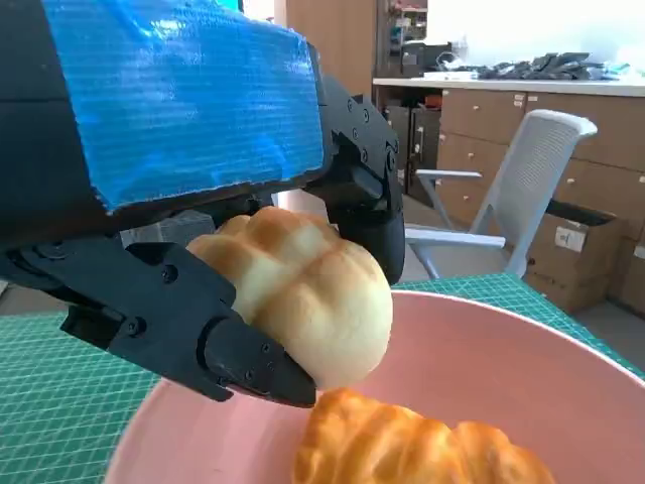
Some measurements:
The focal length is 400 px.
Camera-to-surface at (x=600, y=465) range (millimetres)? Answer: 158mm
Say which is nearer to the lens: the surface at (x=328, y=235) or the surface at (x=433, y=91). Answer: the surface at (x=328, y=235)
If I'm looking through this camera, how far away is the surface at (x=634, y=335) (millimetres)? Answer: 1512mm
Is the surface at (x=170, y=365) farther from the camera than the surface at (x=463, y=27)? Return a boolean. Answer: false
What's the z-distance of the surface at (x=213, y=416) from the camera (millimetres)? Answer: 180mm
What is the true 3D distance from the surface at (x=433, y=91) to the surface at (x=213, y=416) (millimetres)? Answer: 3010mm
